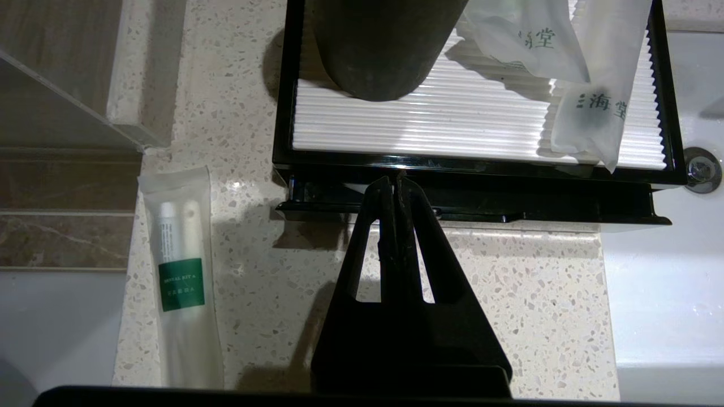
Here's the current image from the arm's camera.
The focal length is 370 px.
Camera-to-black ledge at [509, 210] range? 0.202 metres.
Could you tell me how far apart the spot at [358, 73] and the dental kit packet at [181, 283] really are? 0.158 metres.
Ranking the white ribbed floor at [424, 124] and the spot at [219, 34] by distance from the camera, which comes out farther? The spot at [219, 34].
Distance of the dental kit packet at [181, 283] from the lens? 0.215 metres.
